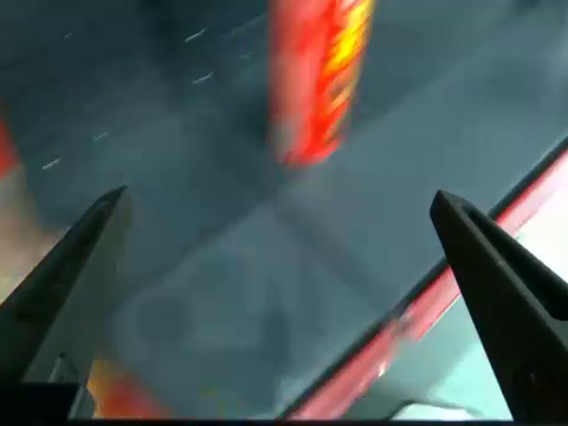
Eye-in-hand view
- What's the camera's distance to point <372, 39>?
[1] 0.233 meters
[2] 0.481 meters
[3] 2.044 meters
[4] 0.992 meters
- 2
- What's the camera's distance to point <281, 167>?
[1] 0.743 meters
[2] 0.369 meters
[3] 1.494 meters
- 2
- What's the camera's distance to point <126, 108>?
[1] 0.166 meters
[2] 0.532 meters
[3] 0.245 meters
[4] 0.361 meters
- 4
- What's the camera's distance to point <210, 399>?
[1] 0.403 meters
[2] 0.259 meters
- 2
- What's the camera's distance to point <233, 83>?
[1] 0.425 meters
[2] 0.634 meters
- 1
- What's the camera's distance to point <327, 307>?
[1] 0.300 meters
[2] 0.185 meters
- 1
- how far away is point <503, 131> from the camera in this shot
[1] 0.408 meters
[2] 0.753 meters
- 1
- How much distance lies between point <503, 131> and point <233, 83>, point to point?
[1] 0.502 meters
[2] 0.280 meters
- 2
